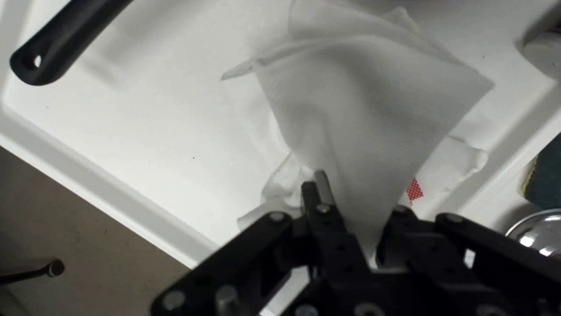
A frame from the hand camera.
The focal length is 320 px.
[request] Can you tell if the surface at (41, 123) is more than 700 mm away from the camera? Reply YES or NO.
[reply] NO
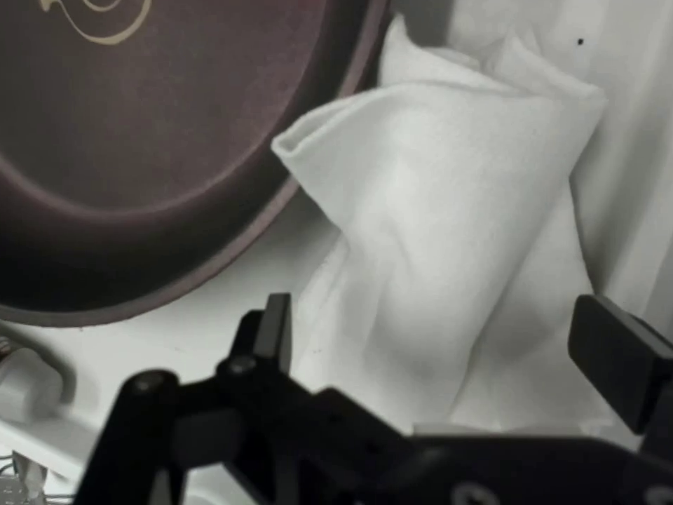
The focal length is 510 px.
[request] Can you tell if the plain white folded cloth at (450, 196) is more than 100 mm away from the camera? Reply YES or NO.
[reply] YES
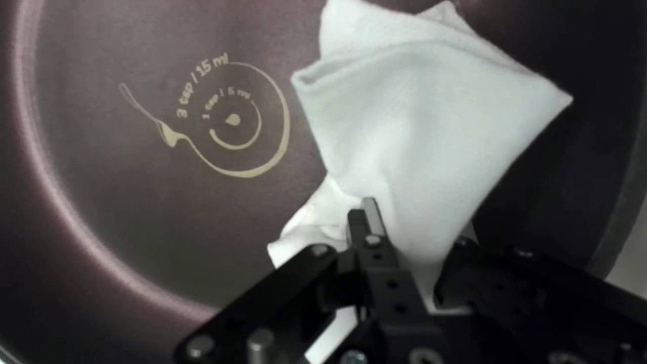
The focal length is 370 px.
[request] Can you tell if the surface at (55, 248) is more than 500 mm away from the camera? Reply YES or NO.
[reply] NO
